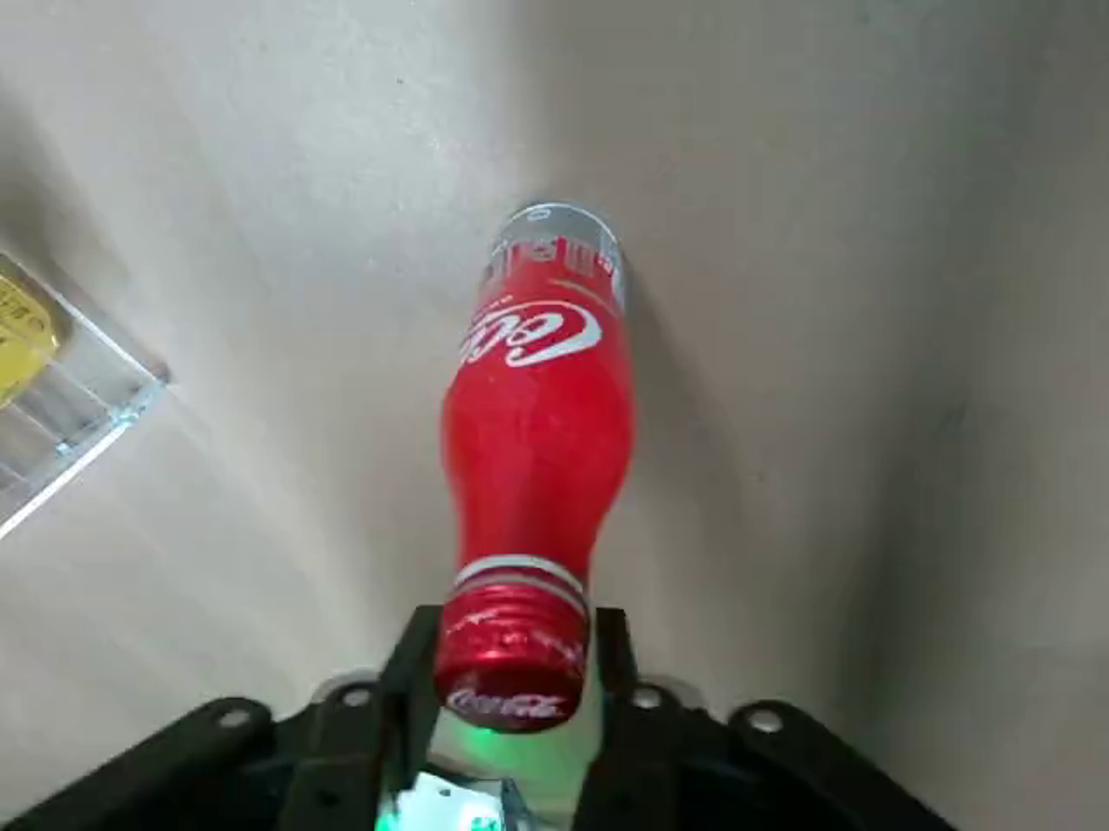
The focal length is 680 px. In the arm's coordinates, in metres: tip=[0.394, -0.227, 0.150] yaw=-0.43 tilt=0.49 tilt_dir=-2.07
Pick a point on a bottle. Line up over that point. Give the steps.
Bottle: at (538, 416)
Where the gripper would land: (555, 334)
Error right in the picture ~ 0.003 m
Error up in the picture ~ 0.046 m (as if seen from straight overhead; perspective puts the point's pixel below the landing spot)
Picture right, in the arm's axes = (cos(yaw), sin(yaw)) = (cos(-0.43), sin(-0.43)) = (0.909, -0.417)
Picture up, in the arm's axes = (-sin(yaw), cos(yaw)) = (0.417, 0.909)
Move = error right * picture right + error up * picture up = 0.003 * (0.909, -0.417) + 0.046 * (0.417, 0.909) = (0.022, 0.041) m
Target = tip + move = (0.394, -0.227) + (0.022, 0.041) = (0.416, -0.186) m
Length of the move = sqrt(0.022**2 + 0.041**2) = 0.047 m
Lined up before the move (within 0.02 m)? 0.047 >= 0.02, so no
